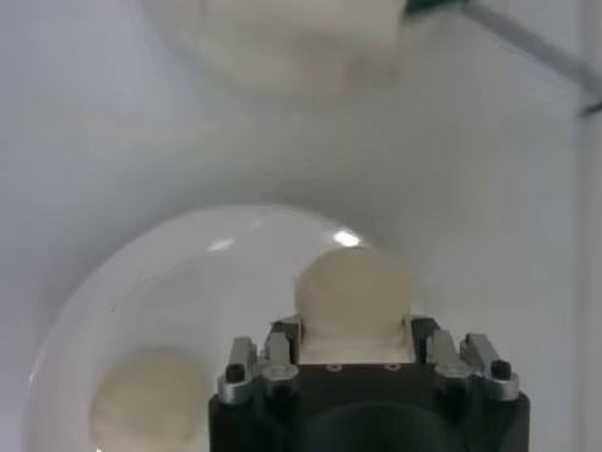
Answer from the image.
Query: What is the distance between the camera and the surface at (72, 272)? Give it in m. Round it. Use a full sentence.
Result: The camera is separated from the surface at (72, 272) by 0.32 meters.
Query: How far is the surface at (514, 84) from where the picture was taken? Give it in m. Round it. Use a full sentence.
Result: The camera is separated from the surface at (514, 84) by 0.40 meters.
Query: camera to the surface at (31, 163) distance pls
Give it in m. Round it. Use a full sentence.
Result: The distance from the camera to the surface at (31, 163) is 0.32 meters.
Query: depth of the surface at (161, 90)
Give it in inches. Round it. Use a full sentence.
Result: From the viewpoint of this photo, the surface at (161, 90) is 14 inches away.
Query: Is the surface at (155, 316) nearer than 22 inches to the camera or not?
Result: yes
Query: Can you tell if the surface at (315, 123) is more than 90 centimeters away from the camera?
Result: no
